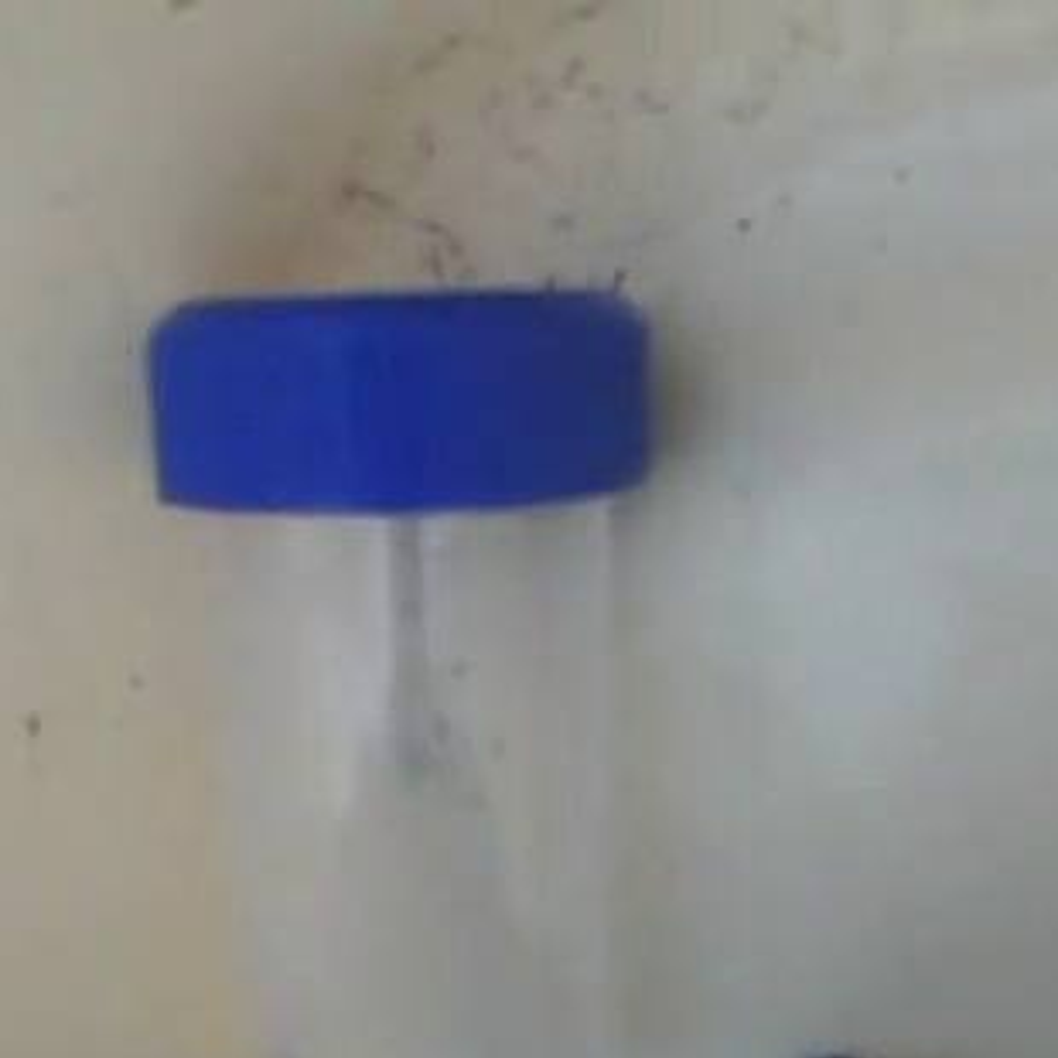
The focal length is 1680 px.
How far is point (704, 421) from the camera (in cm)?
10.8
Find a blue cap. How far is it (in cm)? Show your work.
Pixel: (445, 401)
Edges: (399, 296), (405, 514)
Size in pixels = √((405 - 399)² + (514 - 296)²) = 218 px
Physical size ≈ 1.2 cm
Depth = focal length · physical size / size in pixels = 1680 · 1.2 / 218 = 9.2 cm
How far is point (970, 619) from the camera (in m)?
0.103
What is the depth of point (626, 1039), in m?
0.117
